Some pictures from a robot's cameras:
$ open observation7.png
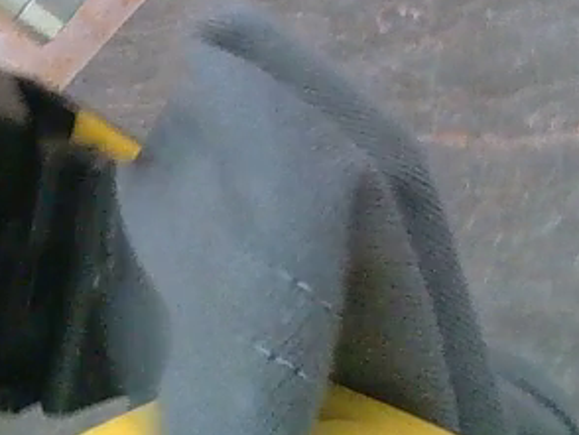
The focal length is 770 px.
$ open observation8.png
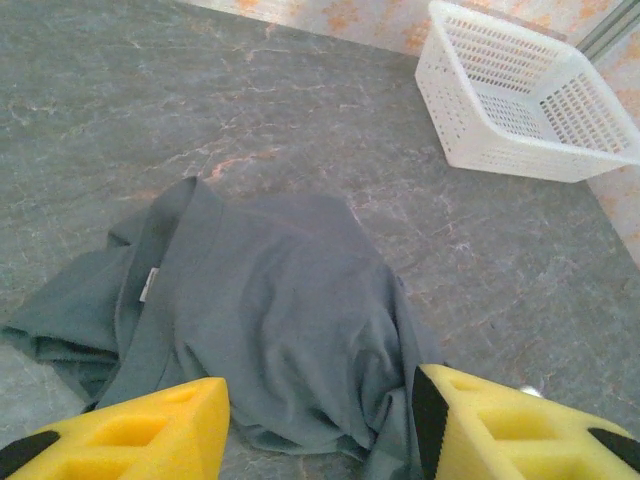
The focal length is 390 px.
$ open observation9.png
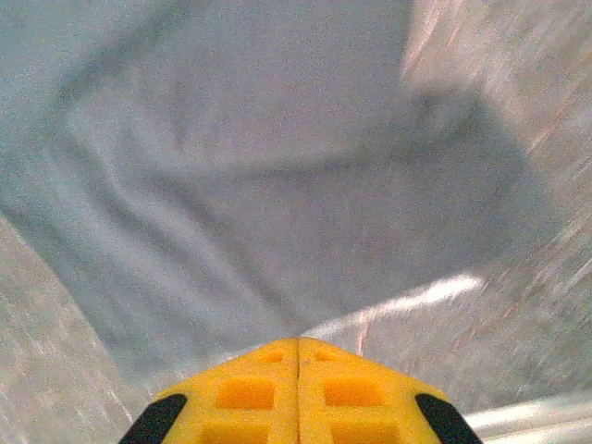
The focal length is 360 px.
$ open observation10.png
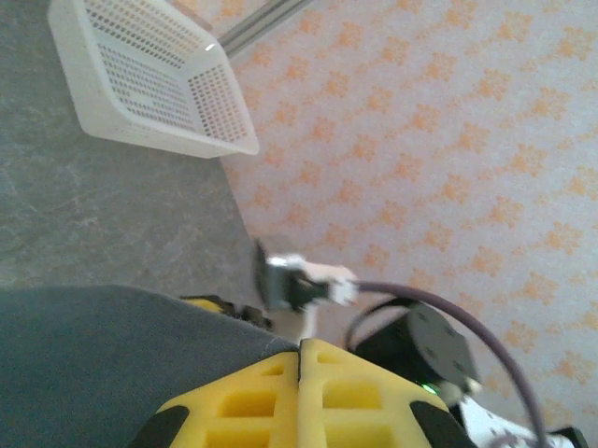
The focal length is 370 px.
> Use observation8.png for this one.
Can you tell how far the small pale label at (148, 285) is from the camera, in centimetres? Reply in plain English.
I'd estimate 26.8 cm.
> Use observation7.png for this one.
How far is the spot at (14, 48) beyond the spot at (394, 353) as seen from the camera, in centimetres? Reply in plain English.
Looks like 63.8 cm.
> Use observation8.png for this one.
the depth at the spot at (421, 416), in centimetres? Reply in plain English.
It's roughly 8.7 cm from the lens.
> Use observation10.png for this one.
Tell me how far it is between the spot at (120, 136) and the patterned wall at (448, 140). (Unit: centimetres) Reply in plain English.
My estimate is 54.6 cm.
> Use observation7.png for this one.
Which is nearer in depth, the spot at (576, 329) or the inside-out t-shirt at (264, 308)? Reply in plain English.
The inside-out t-shirt at (264, 308) is closer to the camera.
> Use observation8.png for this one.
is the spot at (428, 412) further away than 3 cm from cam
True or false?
true
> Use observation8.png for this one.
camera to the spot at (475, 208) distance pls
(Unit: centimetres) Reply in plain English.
It's about 53.8 cm away.
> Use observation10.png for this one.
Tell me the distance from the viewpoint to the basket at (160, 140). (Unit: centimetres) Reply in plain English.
Maybe 55.8 cm.
